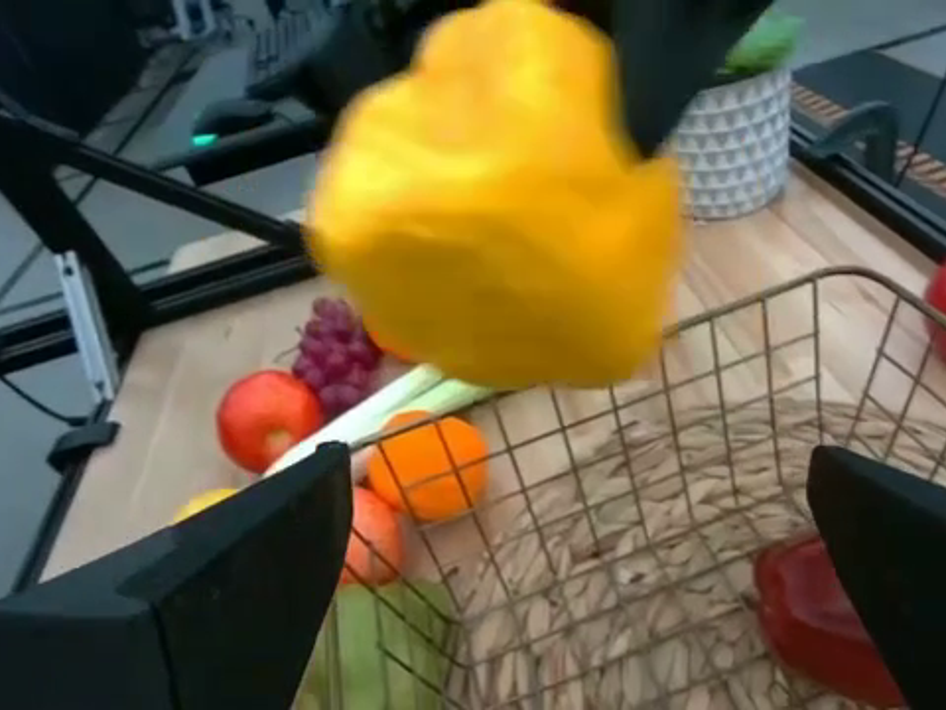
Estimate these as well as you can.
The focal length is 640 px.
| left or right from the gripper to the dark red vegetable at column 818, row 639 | right |
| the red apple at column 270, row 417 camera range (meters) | 0.441 |
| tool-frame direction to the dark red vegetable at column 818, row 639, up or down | down |
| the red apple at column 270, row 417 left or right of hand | left |
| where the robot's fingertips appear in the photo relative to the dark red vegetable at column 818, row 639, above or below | above |
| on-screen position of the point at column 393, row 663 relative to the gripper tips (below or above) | below |
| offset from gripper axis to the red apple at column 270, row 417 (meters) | 0.191 to the left; 0.137 down |
